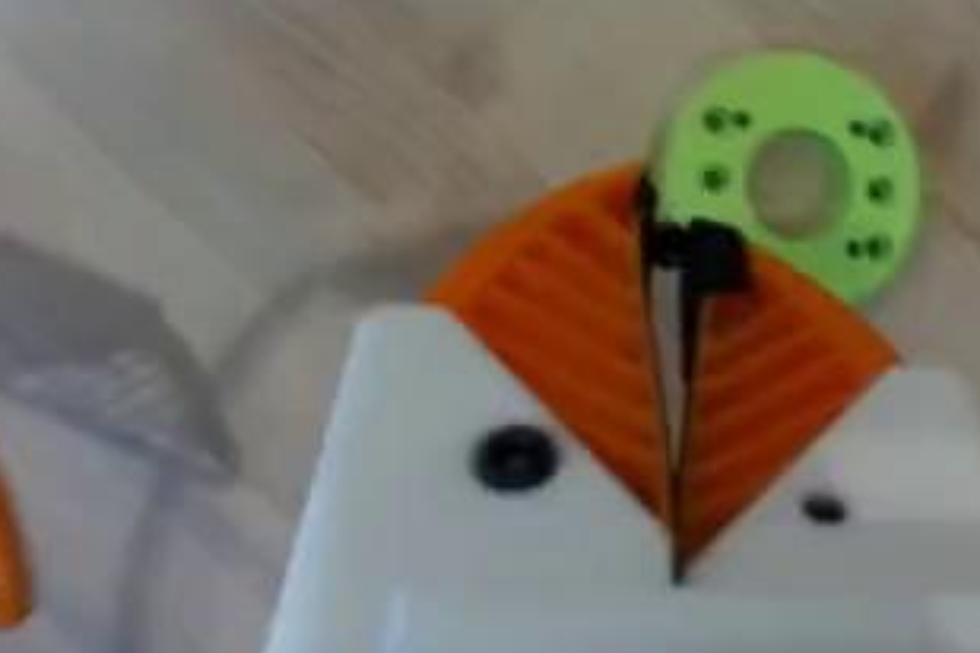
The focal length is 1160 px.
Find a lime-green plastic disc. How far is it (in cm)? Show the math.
Pixel: (778, 93)
Opposite edges: (681, 107), (919, 219)
Apparent span = sqrt((919 - 681)^2 + (219 - 107)^2) = 263 px
Real span: about 8.9 cm
Depth = focal length * real span / apparent span = 1160 * 8.9 / 263 = 39.3 cm
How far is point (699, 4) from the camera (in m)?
0.402
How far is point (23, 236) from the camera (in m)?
0.359
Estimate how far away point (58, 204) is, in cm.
36.1
